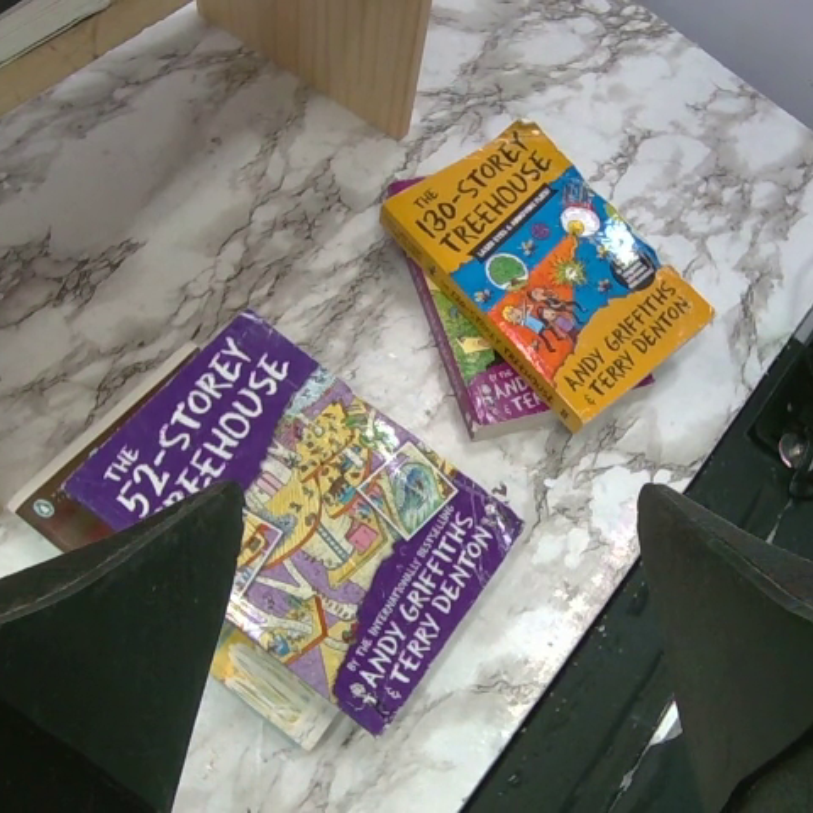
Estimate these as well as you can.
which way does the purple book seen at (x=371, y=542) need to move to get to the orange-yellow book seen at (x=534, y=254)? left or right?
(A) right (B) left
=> A
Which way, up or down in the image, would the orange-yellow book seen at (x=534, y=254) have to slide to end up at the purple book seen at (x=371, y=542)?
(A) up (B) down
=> B
